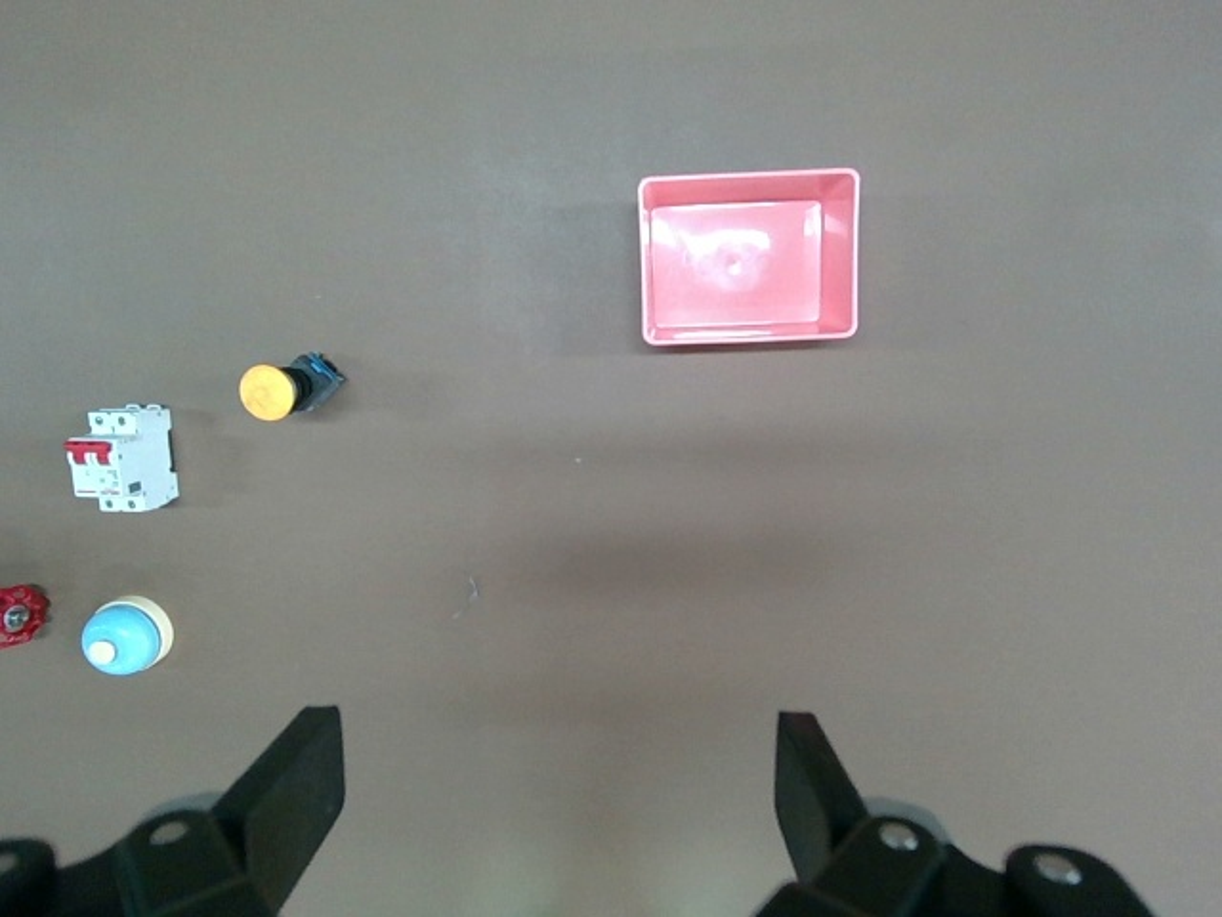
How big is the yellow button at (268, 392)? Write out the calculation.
True span: about 4.1 cm
Opposite edges: (239, 392), (296, 392)
Apparent span = 296 - 239 = 57 px
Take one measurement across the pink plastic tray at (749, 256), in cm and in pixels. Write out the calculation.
True span: about 15.0 cm
Opposite edges: (643, 262), (856, 253)
Apparent span = sqrt((856 - 643)^2 + (262 - 253)^2) = 213 px
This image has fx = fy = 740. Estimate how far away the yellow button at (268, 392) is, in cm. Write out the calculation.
Distance = focal length * true span / apparent span = 740 * 4.1 / 57 = 53.2 cm
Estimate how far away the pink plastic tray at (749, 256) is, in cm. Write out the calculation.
Distance = focal length * true span / apparent span = 740 * 15.0 / 213 = 52.1 cm
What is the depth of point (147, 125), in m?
0.548
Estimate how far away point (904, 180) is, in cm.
54.1
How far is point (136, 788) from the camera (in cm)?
65.5
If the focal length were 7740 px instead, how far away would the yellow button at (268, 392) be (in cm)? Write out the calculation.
Distance = focal length * true span / apparent span = 7740 * 4.1 / 57 = 556.7 cm
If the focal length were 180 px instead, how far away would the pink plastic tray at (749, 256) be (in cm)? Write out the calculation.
Distance = focal length * true span / apparent span = 180 * 15.0 / 213 = 12.7 cm
